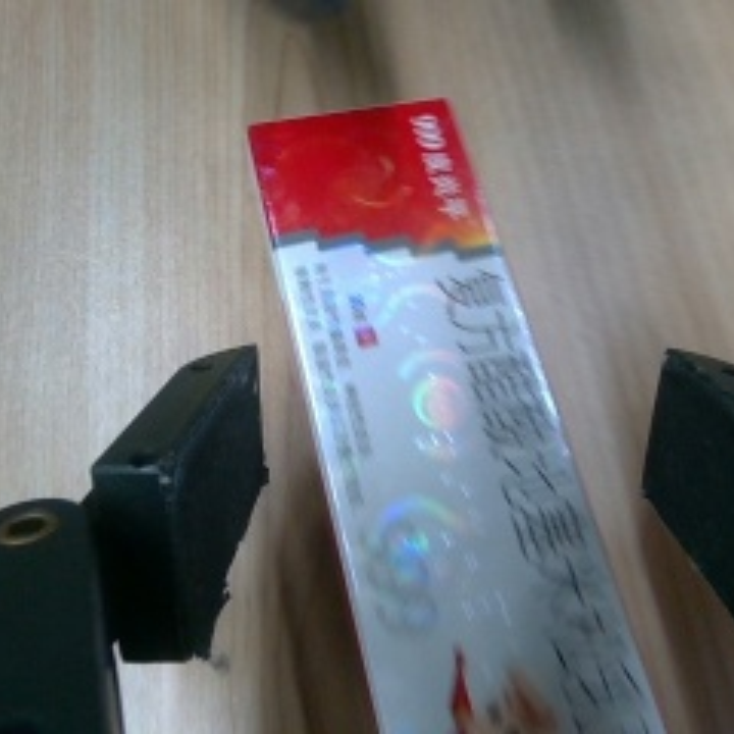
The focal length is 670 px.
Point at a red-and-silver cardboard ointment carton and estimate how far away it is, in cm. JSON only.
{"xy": [496, 646], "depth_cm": 9.4}
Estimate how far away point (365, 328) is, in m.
0.11
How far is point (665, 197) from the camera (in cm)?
15.3
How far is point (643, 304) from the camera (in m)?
0.14
